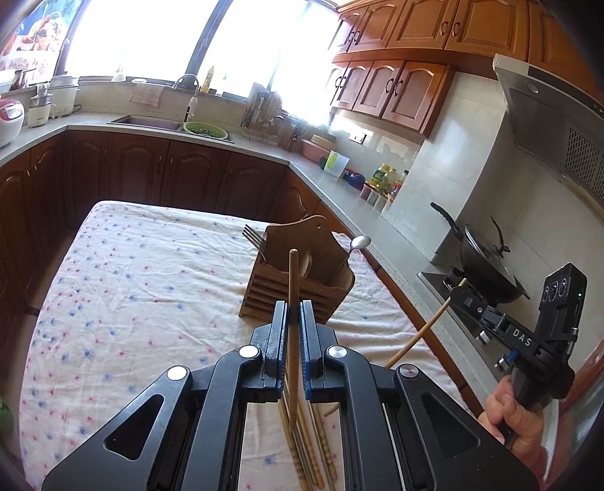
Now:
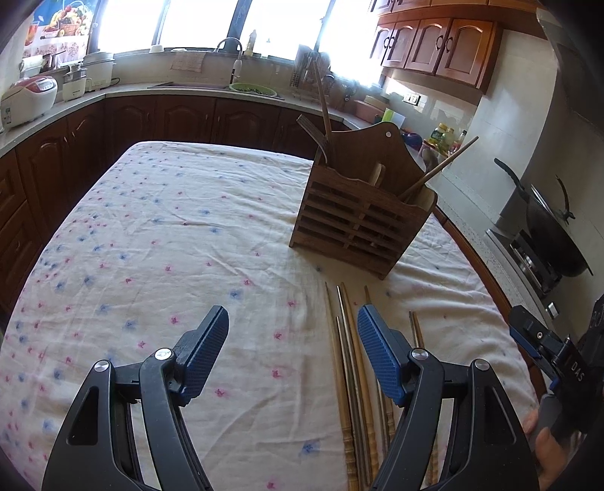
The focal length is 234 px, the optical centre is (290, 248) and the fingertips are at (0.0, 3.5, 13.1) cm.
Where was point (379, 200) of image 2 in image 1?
[307, 286]
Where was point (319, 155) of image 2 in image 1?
[259, 257]
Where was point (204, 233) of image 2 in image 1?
[172, 309]
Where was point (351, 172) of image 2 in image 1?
[285, 264]
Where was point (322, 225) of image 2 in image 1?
[264, 303]
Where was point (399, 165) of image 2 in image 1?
[325, 251]
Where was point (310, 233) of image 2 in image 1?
[255, 308]
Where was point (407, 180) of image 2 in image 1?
[332, 263]
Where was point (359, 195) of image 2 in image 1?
[291, 284]
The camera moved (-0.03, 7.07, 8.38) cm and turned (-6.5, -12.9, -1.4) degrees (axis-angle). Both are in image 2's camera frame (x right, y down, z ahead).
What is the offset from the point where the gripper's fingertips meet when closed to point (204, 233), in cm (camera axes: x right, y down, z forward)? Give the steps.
In image 1: (172, 309)
Lens distortion: too large to triangulate
Depth ≈ 27.5 cm
Right of the camera ≈ -10.7 cm
Down from the camera ≈ -1.8 cm
From the fingertips = (right, down, depth) − fingertips = (-10.7, -1.8, 27.5) − (0.0, 3.5, 13.1) = (-10.7, -5.3, 14.4) cm
Would the fingertips close on that exact spot? no
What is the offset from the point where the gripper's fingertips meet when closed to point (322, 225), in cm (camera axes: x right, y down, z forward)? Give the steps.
In image 1: (264, 303)
Lens distortion: small
Without the rotation = (264, 303) rotated by (6.5, 12.9, 1.4) degrees = (316, 275)
Disparity in y = 275 − 225 = 50 px
Pixels from centre = 275 − 248 = 27 px
Depth = (focal length × move down − pixels from centre × move ahead) / disparity = (234 × 7.07 − 27 × 8.38) / 50 = (1654.38 − 226.26) / 50 = 1428.12 / 50 = 28.6 cm
Right of the camera = (x − centre x) × depth / focal length = (322 − 290) × 28.6 / 234 = 3.9 cm
Down from the camera = (y − centre y) × depth / focal length = (225 − 248) × 28.6 / 234 = -2.8 cm
From the fingertips = (right, down, depth) − fingertips = (3.9, -2.8, 28.6) − (0.0, 3.5, 13.1) = (3.9, -6.3, 15.5) cm
Would the fingertips close on that exact spot? no
